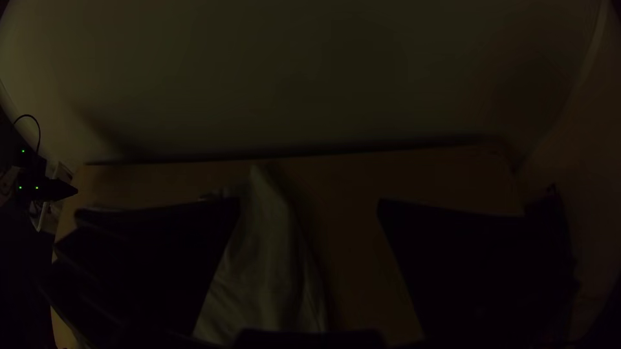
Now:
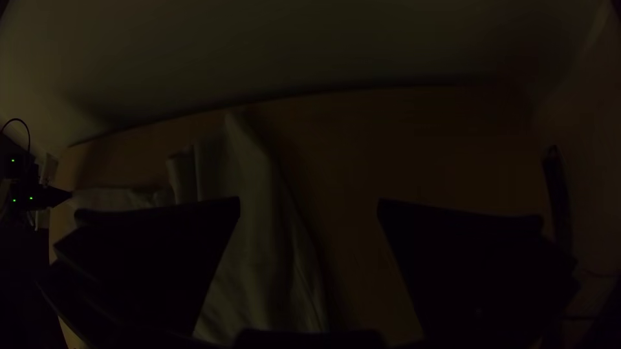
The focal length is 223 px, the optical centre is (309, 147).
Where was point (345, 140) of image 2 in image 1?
[350, 194]
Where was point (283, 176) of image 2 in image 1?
[299, 221]
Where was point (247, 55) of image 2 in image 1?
[273, 119]
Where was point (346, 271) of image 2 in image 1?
[345, 296]
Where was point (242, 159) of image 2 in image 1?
[265, 205]
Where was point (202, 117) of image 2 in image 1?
[229, 165]
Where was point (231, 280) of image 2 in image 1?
[249, 301]
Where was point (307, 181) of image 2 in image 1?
[318, 226]
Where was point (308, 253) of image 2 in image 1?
[316, 281]
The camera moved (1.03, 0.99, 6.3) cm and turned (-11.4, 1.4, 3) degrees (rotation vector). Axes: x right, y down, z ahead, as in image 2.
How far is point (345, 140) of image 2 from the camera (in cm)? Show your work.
Match in image 1: (350, 194)
Lens distortion: small
With the camera's turn undone = (350, 194) rotated by (11.4, -1.4, -3) degrees = (345, 147)
Disparity in y = 147 - 140 = 7 px, too small to triangulate
Depth by eye ≈ 24.3 cm
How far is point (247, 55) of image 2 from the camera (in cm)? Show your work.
Match in image 1: (273, 119)
Lens distortion: too large to triangulate
Depth by eye ≈ 24.6 cm
